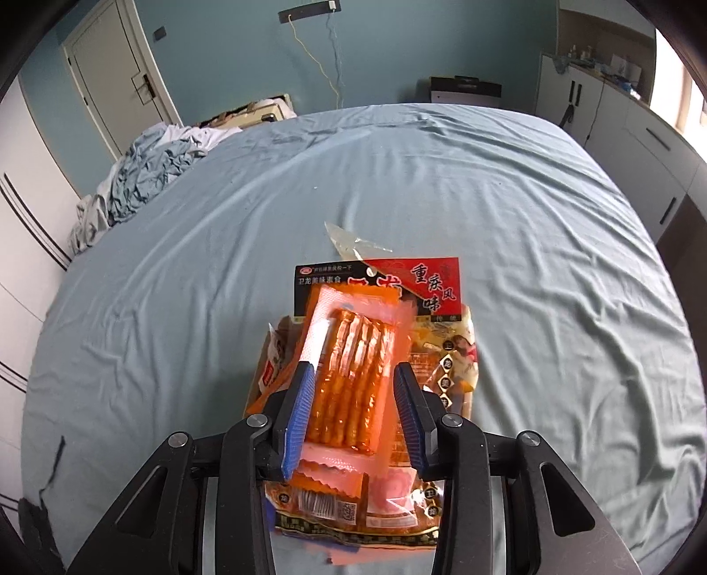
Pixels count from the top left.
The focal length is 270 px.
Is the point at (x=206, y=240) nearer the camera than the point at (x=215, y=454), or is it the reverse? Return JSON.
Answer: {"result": "point at (x=215, y=454)"}
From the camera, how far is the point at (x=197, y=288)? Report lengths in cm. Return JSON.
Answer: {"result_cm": 40}
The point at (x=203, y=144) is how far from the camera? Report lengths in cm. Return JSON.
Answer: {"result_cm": 69}
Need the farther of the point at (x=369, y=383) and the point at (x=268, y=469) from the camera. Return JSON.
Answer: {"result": "point at (x=369, y=383)"}
